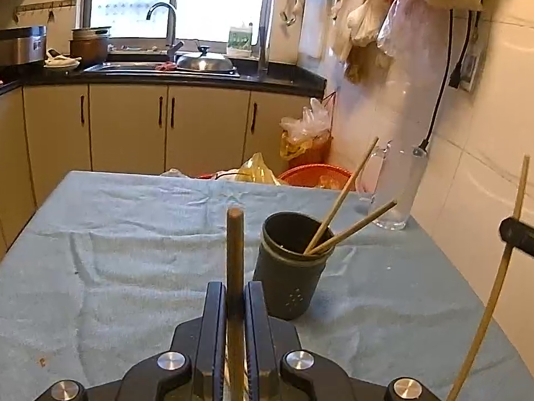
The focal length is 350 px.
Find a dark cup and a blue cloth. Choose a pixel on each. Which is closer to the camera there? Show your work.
Dark cup: pixel (289, 275), depth ≈ 35.2 cm
Blue cloth: pixel (114, 263), depth ≈ 43.1 cm
Compare the depths: 35.2 < 43.1
Closer: dark cup
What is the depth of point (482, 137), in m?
0.578
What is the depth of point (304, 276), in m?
0.352
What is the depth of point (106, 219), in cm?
51.7
